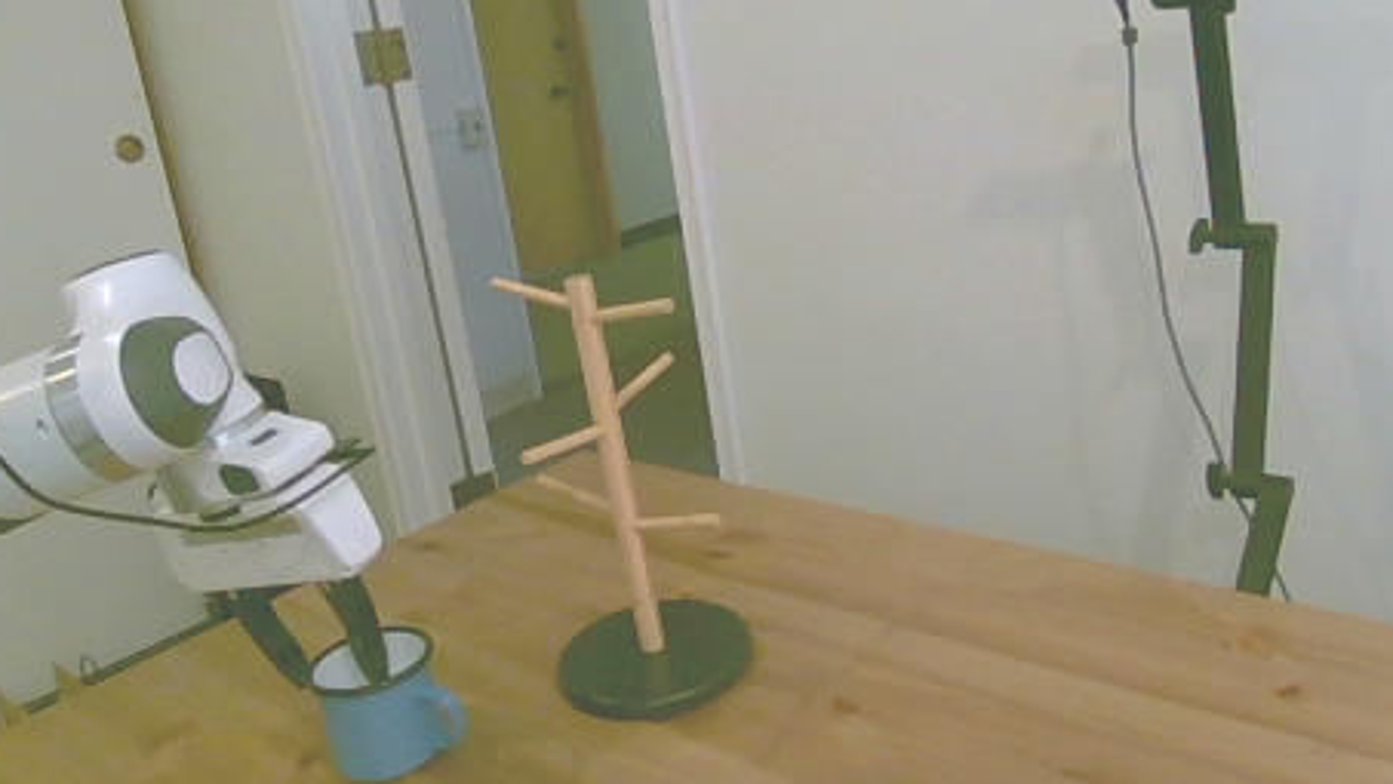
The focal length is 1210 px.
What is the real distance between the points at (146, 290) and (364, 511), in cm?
20.4
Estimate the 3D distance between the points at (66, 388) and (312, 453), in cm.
16.1
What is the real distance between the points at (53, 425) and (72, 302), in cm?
11.4
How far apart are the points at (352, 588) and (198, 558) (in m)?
0.129
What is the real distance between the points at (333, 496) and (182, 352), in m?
0.142
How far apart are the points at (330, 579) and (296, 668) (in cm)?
12.9
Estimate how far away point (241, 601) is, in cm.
91.3
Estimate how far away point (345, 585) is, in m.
0.864
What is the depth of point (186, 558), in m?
0.908
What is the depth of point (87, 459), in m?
0.725
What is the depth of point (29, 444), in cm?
71.6
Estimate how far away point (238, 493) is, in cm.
81.9
